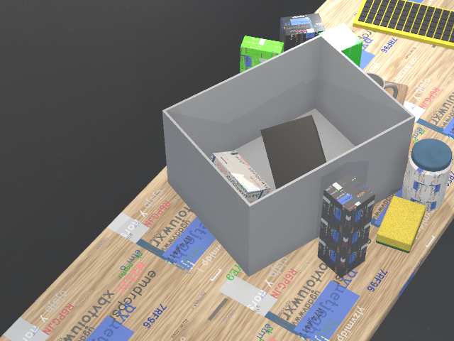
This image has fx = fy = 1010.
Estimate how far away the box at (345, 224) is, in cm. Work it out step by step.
Physical size: about 9.4 cm
Edge pixels: (320, 221), (369, 228)
Size in the image = sqrt((369 - 320)^2 + (228 - 221)^2) = 49 px
Depth = focal length * physical size / size in the image = 1010 * 9.4 / 49 = 193.8 cm
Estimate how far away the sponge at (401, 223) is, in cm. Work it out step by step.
Physical size: about 7.3 cm
Edge pixels: (384, 217), (417, 230)
Size in the image = sqrt((417 - 384)^2 + (230 - 217)^2) = 35 px
Depth = focal length * physical size / size in the image = 1010 * 7.3 / 35 = 210.7 cm
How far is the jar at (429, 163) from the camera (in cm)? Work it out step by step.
Physical size: about 13.8 cm
Edge pixels: (420, 203), (435, 139)
Size in the image = sqrt((435 - 420)^2 + (203 - 139)^2) = 66 px
Depth = focal length * physical size / size in the image = 1010 * 13.8 / 66 = 211.2 cm
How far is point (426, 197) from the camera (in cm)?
207.0
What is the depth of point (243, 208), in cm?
186.7
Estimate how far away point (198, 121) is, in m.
2.087
